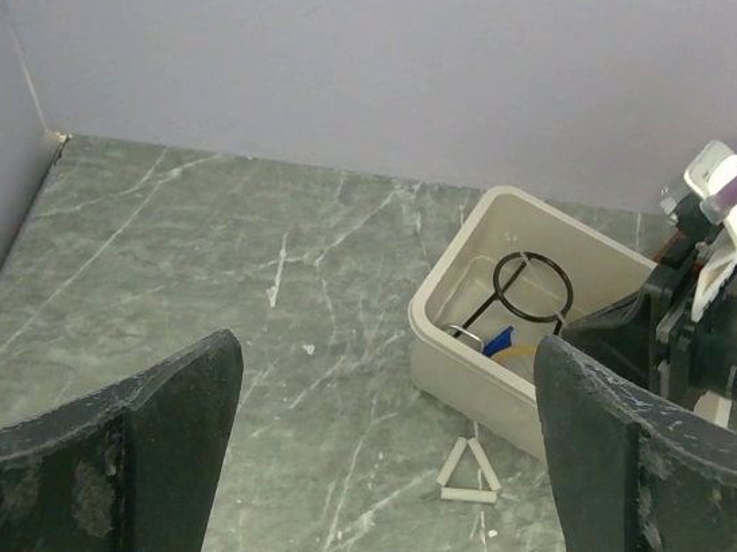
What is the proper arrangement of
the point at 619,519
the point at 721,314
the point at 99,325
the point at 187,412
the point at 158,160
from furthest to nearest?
the point at 158,160, the point at 99,325, the point at 721,314, the point at 187,412, the point at 619,519

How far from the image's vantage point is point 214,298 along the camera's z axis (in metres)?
0.65

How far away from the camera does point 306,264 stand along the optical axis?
2.266 feet

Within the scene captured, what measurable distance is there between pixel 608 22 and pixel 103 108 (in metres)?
0.59

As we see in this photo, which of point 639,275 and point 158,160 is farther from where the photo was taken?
point 158,160

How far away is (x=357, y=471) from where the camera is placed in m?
0.56

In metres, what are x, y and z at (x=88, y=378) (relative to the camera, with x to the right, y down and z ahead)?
(-0.269, 0.100, 0.580)

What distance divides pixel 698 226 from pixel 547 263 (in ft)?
1.04

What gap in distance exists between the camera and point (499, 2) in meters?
0.59

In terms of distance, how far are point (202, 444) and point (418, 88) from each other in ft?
2.03

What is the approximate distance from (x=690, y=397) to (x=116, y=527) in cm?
31.7

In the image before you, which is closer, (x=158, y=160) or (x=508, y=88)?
(x=508, y=88)

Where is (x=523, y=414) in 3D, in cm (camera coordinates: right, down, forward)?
(14.0, 12.4, 51.6)

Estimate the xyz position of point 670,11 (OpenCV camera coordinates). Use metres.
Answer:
(0.315, -0.276, 0.578)

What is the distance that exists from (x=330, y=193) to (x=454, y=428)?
0.34 meters

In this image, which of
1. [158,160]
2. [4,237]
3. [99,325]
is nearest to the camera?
[99,325]

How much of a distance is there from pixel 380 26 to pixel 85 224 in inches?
15.63

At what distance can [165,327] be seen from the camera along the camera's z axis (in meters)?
0.62

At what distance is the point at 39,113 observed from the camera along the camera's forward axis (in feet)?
2.40

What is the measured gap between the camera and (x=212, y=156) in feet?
2.51

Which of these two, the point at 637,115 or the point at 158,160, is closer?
the point at 637,115

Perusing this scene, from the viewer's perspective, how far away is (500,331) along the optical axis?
663 millimetres

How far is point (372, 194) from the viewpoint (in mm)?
766
